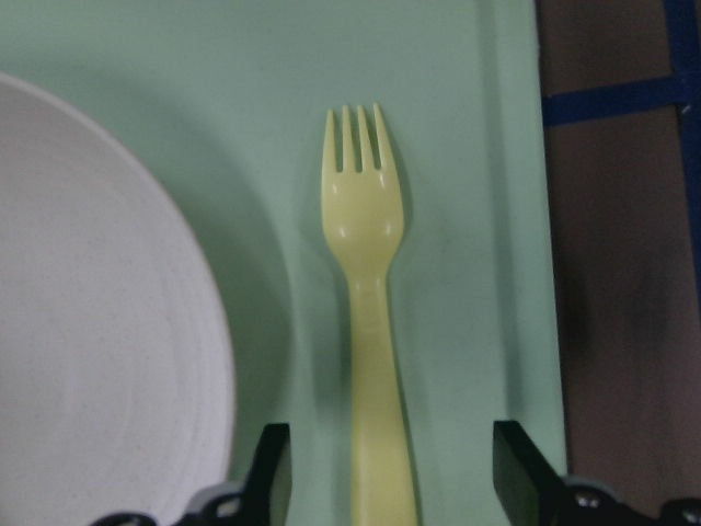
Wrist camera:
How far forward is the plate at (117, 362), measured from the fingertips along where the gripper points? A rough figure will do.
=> 15 mm
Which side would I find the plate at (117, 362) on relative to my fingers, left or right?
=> left
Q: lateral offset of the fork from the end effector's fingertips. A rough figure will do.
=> 9 mm left
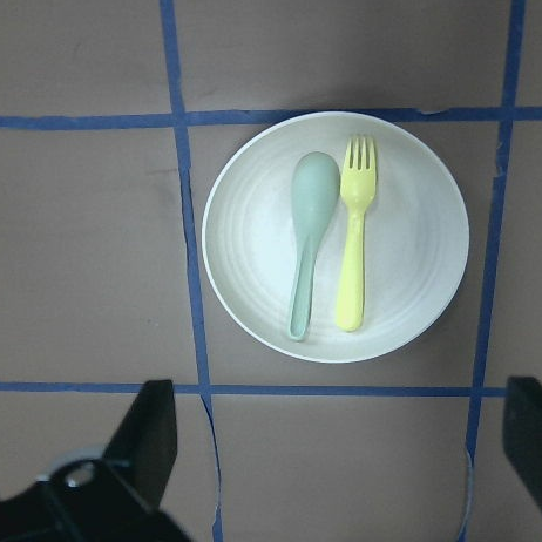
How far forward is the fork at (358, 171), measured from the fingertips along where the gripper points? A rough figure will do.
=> 259 mm
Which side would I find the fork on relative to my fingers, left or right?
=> right
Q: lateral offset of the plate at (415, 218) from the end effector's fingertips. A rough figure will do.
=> 73 mm right
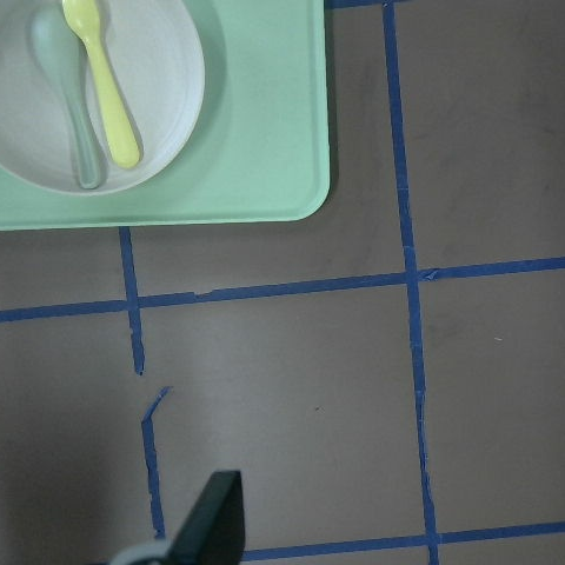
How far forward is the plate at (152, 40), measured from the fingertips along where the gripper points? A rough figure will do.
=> 321 mm
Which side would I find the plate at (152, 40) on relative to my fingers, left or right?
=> left
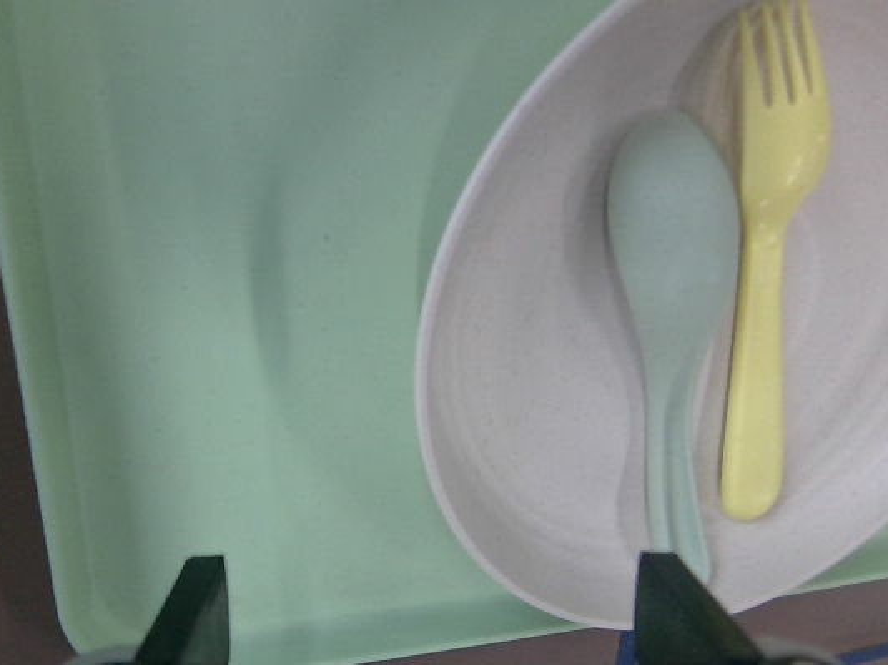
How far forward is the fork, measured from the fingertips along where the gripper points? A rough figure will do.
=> 64 mm
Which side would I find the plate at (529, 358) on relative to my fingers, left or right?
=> right
